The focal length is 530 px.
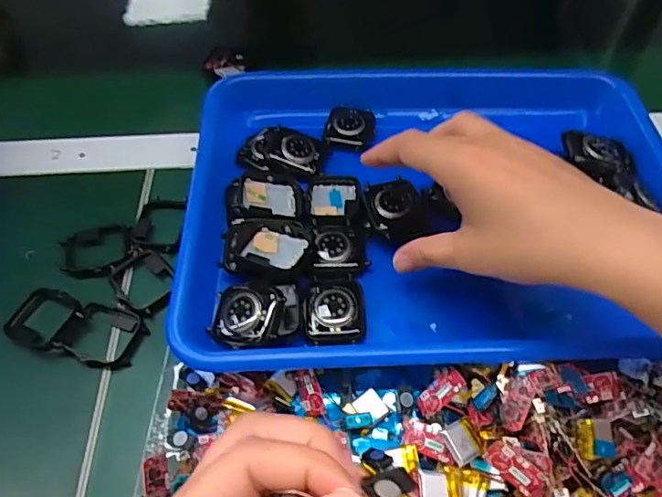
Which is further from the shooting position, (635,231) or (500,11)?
(500,11)

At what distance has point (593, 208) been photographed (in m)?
0.24

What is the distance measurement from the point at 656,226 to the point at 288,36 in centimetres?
107.0

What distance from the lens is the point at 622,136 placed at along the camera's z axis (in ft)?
1.32

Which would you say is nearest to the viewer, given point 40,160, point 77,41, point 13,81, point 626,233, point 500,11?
point 626,233

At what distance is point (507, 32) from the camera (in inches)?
83.74

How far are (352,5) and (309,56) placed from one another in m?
1.19

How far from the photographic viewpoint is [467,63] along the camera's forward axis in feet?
7.38

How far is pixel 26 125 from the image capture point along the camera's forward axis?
1323 mm

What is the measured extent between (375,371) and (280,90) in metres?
0.23

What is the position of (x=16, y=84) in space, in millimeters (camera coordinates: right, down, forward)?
(-778, -406, 1299)

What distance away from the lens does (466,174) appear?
0.26m

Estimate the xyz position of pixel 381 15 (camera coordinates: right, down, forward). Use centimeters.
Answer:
(21.8, -101.2, 229.9)

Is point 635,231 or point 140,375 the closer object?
point 635,231

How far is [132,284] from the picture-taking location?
1.171 feet

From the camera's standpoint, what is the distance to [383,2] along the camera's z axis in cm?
225.2

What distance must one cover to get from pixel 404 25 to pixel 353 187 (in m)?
2.15

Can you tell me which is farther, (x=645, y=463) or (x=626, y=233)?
(x=645, y=463)

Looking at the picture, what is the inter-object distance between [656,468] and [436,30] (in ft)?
7.37

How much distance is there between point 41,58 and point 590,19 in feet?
5.95

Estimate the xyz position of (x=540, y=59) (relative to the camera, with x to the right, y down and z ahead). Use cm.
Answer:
(83.7, -75.4, 211.8)

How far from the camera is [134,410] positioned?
31.9 centimetres

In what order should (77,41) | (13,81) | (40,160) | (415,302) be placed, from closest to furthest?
1. (415,302)
2. (40,160)
3. (13,81)
4. (77,41)
